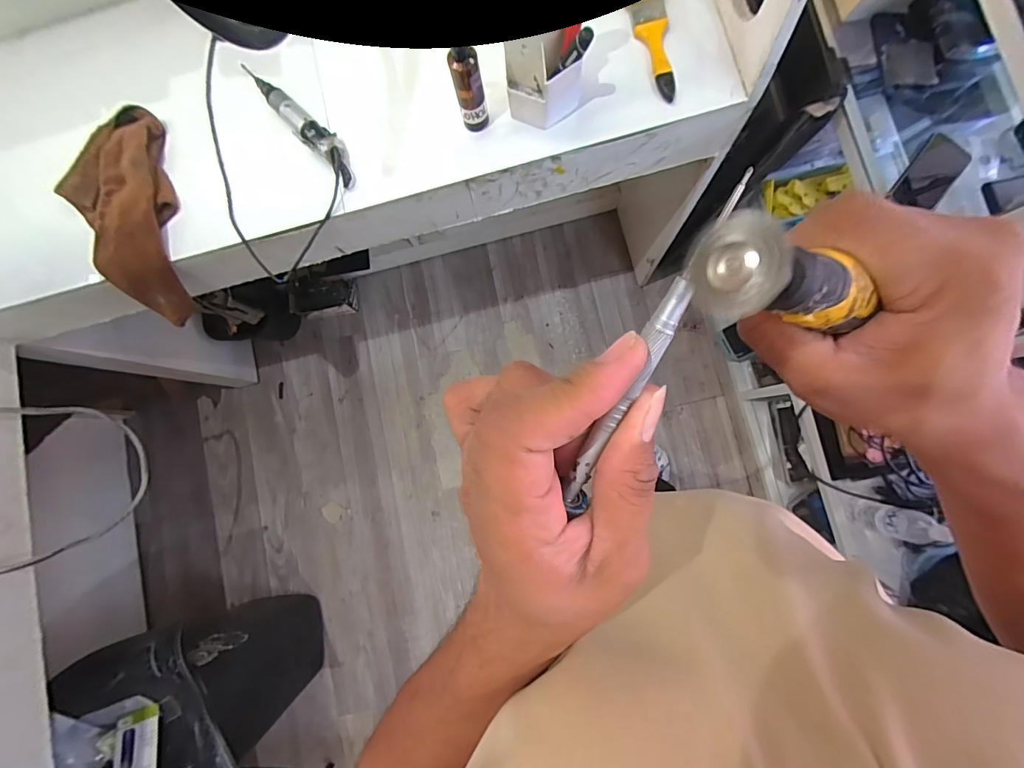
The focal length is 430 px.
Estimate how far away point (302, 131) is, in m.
0.625
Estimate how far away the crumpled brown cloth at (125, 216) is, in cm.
66.8
